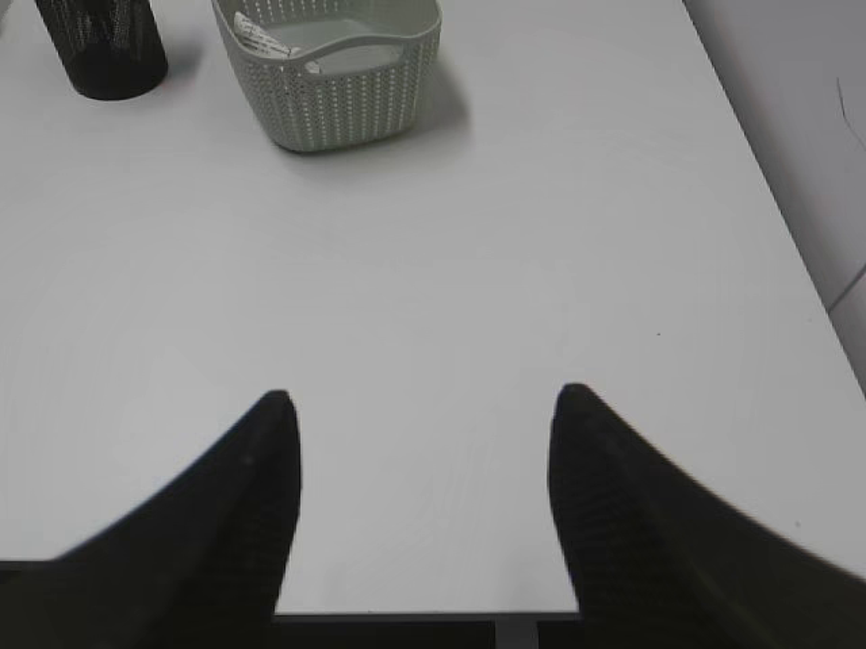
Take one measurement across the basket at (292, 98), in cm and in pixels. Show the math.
Real size ≈ 13.0 cm
Edges: (237, 75), (426, 75)
Size in pixels = 426 − 237 = 189 px
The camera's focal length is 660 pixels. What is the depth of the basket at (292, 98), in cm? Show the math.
Depth = focal length × real size / size in pixels = 660 × 13.0 / 189 = 45.4 cm
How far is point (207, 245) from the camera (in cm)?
44.0
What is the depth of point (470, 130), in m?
0.519
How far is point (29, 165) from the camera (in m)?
0.483
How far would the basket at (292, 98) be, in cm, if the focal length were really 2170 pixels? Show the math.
Depth = focal length × real size / size in pixels = 2170 × 13.0 / 189 = 149.3 cm
